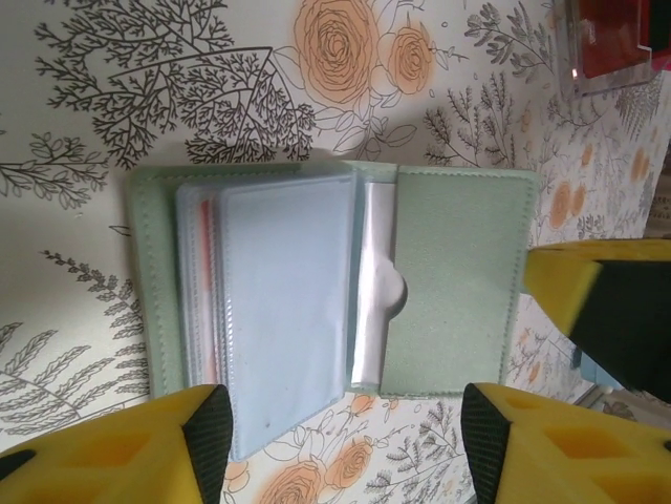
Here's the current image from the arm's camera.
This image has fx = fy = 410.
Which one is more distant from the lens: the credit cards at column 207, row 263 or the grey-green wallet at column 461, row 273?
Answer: grey-green wallet
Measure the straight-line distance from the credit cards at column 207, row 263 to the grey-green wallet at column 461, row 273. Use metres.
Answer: 0.10
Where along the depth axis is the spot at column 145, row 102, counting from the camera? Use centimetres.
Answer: 11
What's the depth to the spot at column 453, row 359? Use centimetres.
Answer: 18
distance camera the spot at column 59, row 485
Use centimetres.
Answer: 6
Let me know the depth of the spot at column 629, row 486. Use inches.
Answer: 2
